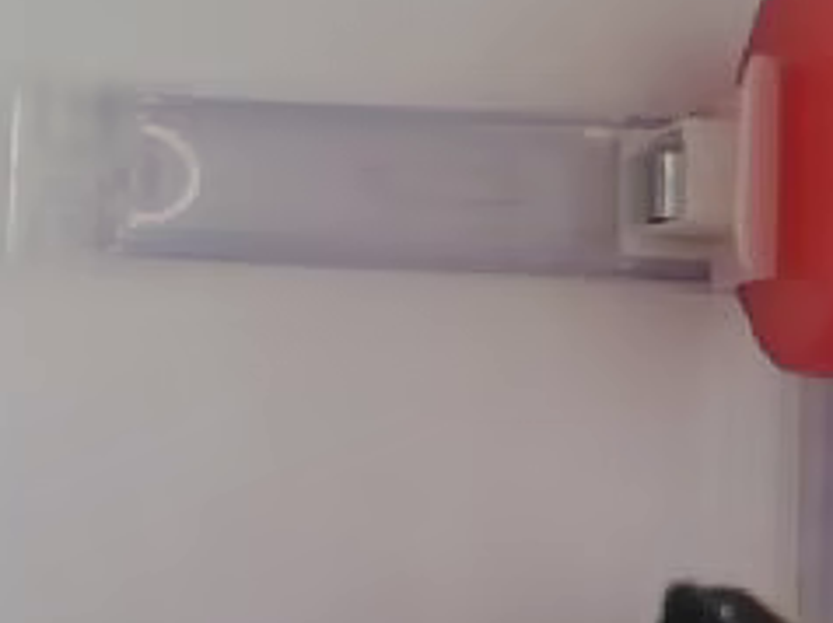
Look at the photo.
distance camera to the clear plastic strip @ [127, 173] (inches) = 14.0
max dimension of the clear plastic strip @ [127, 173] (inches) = 5.0
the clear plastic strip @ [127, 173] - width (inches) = 1.3
